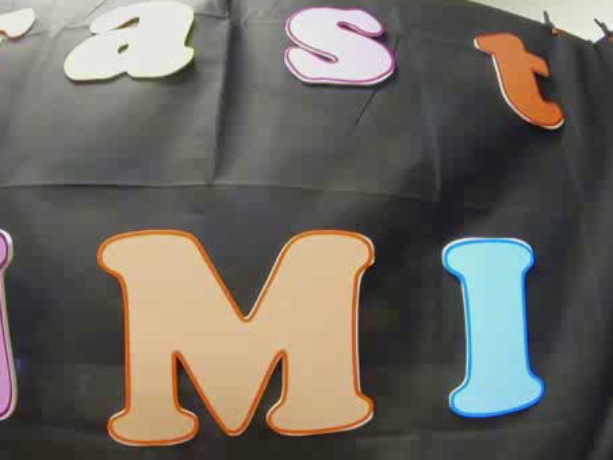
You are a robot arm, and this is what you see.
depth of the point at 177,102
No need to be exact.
62 centimetres
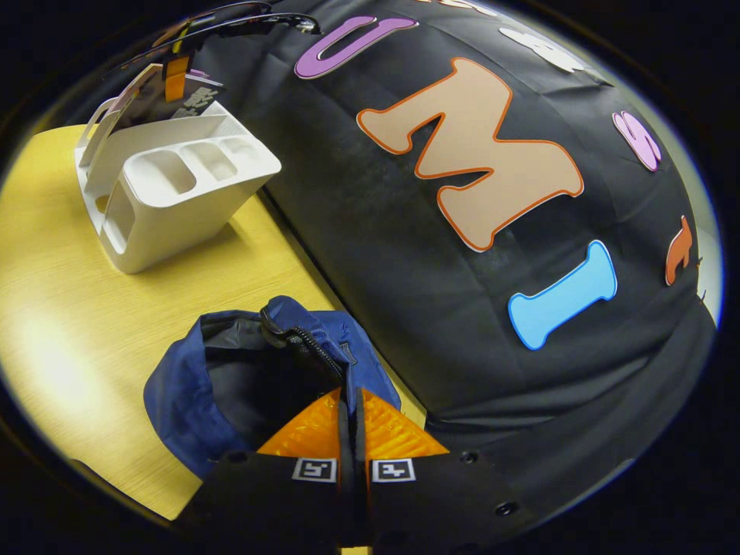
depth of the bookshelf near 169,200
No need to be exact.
18 centimetres
